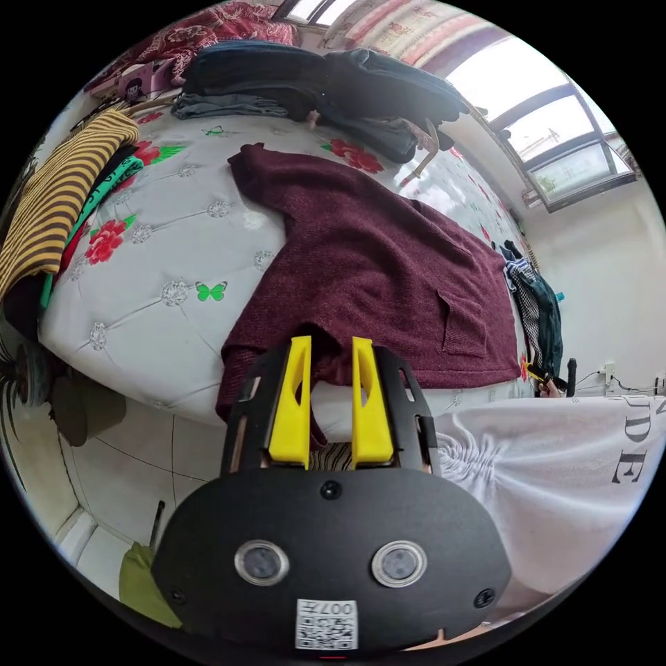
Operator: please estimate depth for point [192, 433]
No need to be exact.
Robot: Around 74 cm
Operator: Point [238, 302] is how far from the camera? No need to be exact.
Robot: Around 21 cm
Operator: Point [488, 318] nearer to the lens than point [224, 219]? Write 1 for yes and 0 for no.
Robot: 0
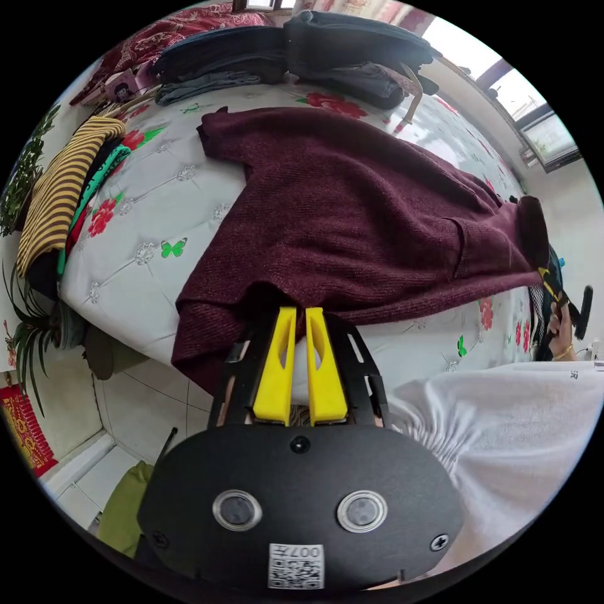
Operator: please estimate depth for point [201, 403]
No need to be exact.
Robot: Around 88 cm
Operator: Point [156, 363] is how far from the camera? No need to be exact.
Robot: Around 87 cm
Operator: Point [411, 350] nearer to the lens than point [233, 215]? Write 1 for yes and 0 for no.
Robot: 0
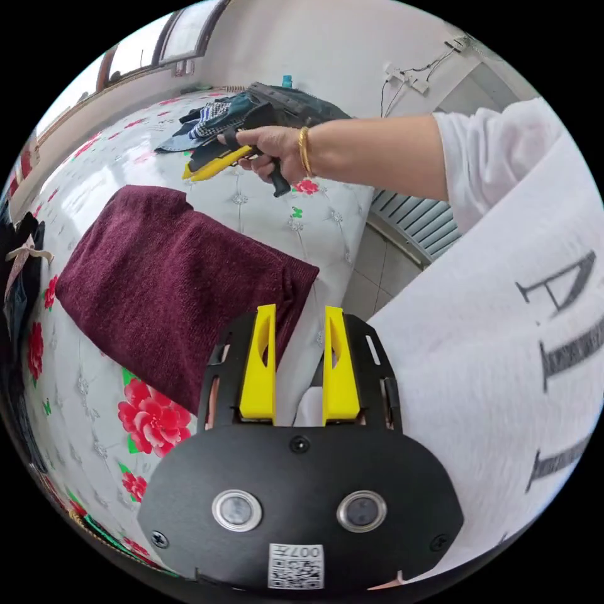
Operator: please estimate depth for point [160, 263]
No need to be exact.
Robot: Around 21 cm
